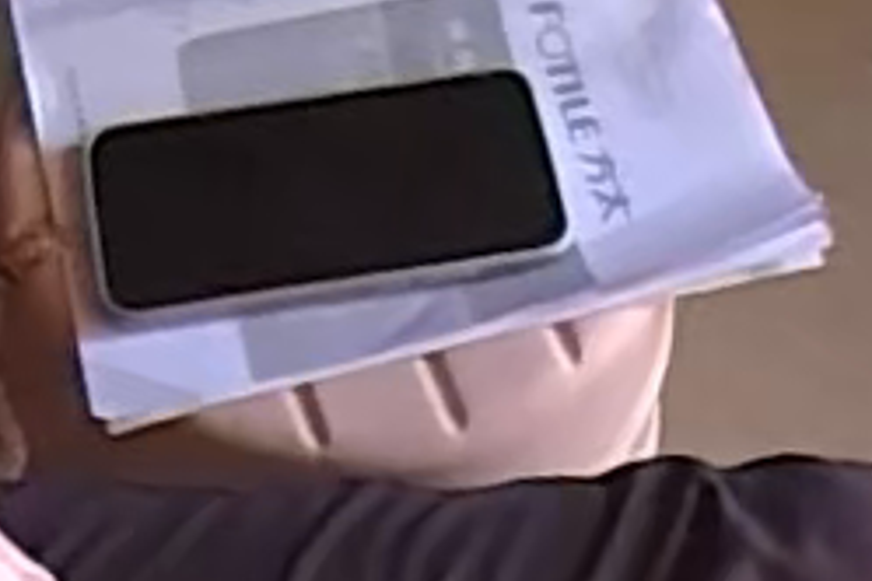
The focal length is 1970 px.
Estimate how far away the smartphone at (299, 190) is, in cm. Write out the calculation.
Opposite edges: (89, 227), (551, 159)
Real size across the line of sight ≈ 16.6 cm
Apparent size = √((551 - 89)² + (227 - 159)²) = 467 px
Distance from the camera = focal length · real size / apparent size = 1970 · 16.6 / 467 = 70.0 cm
